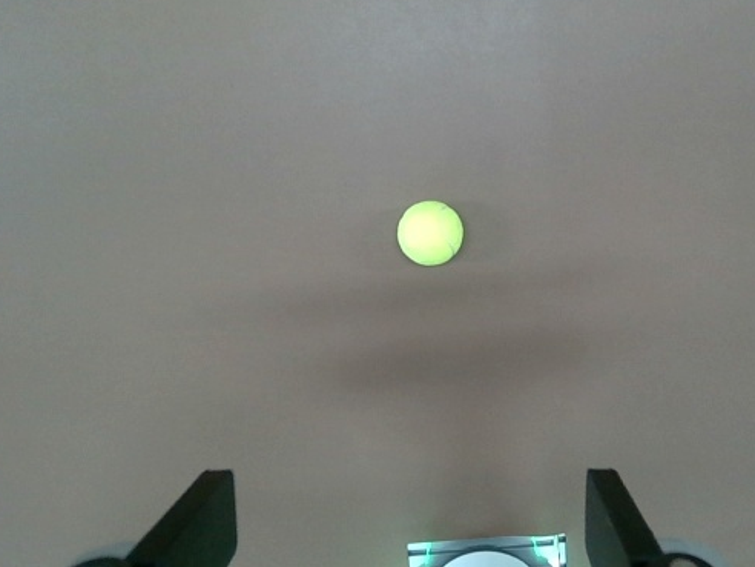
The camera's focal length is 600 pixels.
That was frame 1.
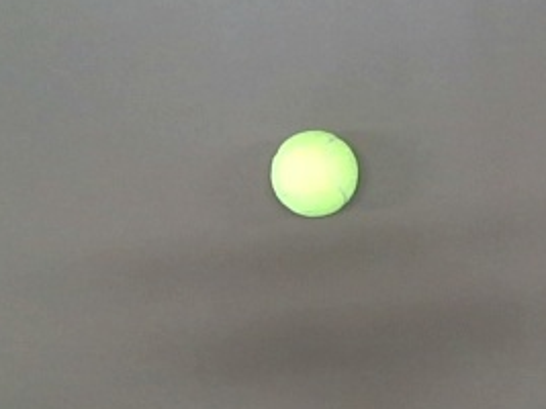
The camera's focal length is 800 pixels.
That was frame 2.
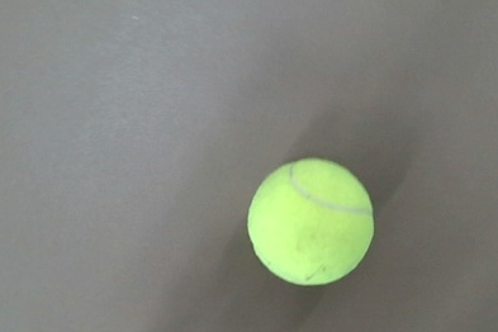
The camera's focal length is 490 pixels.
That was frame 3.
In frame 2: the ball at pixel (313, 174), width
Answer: About 6.6 cm.
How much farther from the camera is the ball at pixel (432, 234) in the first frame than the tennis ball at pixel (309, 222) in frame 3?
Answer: 36.6 cm.
